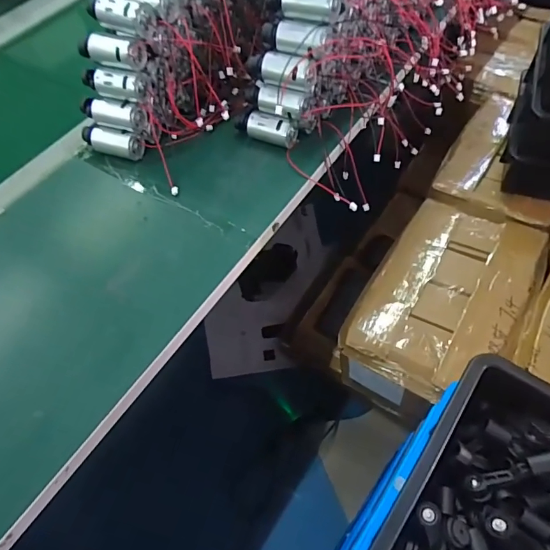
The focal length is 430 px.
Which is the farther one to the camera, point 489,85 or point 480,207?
point 489,85

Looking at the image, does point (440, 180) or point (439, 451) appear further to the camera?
point (440, 180)

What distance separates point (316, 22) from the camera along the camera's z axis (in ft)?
1.560

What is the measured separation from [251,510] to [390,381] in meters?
0.519

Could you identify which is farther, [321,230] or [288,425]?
[321,230]

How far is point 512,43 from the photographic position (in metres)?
1.110

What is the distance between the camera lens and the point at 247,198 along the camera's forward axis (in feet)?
1.696

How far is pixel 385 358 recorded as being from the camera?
666 millimetres

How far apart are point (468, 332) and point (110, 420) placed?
0.532 m

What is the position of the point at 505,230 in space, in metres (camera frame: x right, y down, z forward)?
(0.403, -0.077, 0.745)

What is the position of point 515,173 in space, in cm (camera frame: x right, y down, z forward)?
(44.0, -18.5, 78.0)

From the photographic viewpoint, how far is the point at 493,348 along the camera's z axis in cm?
64.5

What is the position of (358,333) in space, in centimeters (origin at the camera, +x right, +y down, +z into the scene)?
(13.5, 9.4, 68.9)

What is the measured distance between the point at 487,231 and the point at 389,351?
29.1 centimetres

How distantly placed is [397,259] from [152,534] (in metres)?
0.733

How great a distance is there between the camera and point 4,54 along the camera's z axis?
0.855 metres

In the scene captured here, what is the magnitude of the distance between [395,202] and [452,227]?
33.6 centimetres

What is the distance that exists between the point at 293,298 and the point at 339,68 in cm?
86.5

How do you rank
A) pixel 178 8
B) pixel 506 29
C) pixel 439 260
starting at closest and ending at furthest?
pixel 178 8 < pixel 439 260 < pixel 506 29

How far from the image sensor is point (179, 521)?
0.906 m

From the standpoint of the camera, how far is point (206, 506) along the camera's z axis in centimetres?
94.5

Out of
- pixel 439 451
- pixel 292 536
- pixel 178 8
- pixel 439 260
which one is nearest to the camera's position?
pixel 439 451

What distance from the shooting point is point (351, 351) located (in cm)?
70.0
